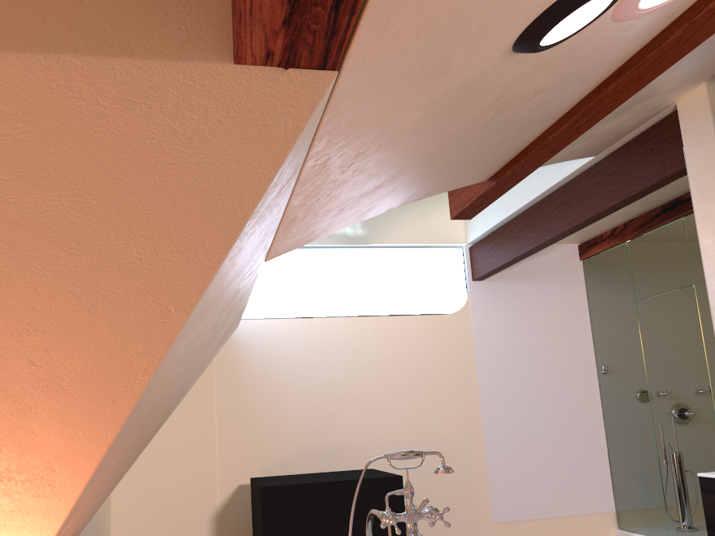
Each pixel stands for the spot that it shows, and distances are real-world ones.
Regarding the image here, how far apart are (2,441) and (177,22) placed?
950mm

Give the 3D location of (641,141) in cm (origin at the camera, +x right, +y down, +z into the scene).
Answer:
(146, -65, 374)

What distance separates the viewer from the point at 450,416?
223 inches

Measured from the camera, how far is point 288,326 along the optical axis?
5565 mm

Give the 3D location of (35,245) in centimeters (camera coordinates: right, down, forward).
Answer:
(-46, -3, 103)

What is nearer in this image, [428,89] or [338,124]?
[338,124]

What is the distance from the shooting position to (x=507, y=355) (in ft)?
19.3

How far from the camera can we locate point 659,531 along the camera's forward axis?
5.24 meters

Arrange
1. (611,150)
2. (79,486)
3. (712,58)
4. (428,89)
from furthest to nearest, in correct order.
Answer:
(611,150) > (712,58) > (79,486) > (428,89)

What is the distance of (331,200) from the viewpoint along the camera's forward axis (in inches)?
65.5

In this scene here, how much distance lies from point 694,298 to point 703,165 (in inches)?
73.2

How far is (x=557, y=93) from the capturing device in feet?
6.62

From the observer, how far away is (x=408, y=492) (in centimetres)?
242

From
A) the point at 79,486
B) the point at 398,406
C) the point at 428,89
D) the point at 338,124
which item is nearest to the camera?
the point at 338,124

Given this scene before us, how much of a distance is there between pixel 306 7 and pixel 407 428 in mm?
5064

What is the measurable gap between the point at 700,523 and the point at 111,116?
200 inches

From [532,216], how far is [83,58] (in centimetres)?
435

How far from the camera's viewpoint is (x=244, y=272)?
5.11ft

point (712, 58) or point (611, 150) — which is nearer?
point (712, 58)

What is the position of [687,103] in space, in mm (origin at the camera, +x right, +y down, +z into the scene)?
(1531, -760, 3377)

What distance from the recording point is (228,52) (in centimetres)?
88

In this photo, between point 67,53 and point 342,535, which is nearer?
point 67,53

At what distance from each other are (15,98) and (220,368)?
466cm
